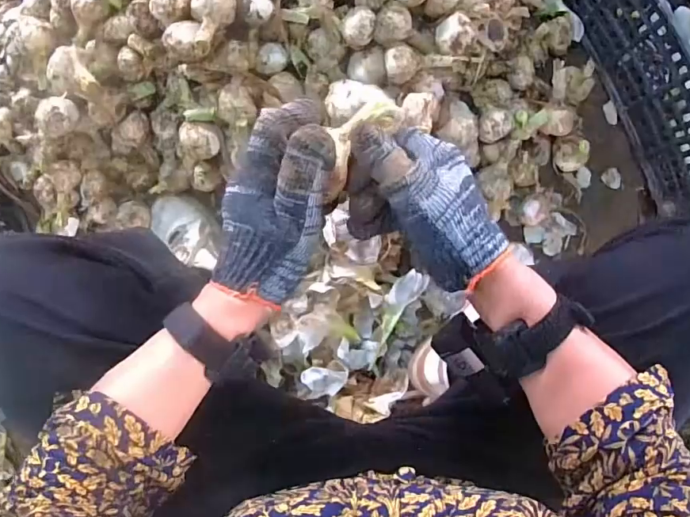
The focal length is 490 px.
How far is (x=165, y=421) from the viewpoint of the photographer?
28.2 centimetres

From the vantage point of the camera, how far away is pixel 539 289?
11.44 inches

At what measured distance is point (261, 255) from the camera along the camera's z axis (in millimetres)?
296

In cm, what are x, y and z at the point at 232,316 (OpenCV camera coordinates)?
(-6.9, 3.6, 29.8)

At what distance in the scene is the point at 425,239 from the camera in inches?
11.38

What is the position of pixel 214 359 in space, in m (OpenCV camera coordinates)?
(-0.081, 0.065, 0.298)

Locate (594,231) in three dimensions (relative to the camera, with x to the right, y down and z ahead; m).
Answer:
(0.392, -0.037, 0.685)

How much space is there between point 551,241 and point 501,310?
447mm

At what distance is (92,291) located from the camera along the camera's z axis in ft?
1.081

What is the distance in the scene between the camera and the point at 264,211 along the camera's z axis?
0.293 meters

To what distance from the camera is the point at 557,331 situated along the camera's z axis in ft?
0.944

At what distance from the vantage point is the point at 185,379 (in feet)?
0.939

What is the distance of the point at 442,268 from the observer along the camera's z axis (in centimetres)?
29.9
